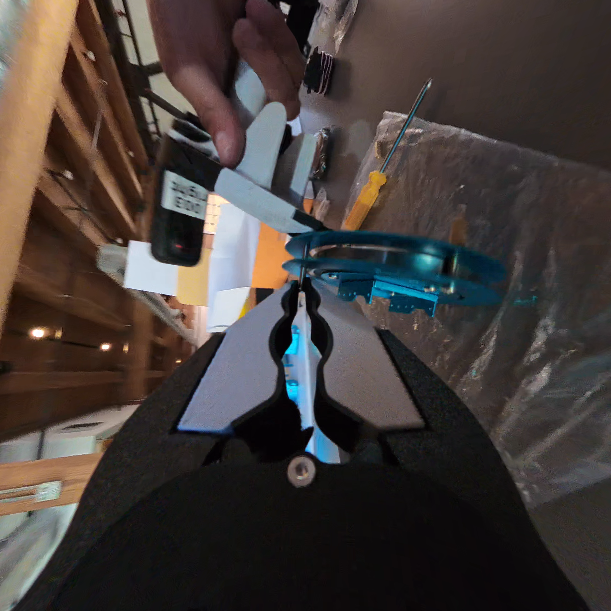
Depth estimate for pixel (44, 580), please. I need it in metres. 0.042 m
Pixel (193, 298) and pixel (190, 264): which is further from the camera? pixel (193, 298)
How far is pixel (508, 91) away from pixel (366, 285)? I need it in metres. 0.139 m
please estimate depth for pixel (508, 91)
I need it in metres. 0.148 m
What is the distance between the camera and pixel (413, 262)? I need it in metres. 0.094 m
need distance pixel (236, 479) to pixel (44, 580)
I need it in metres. 0.032 m
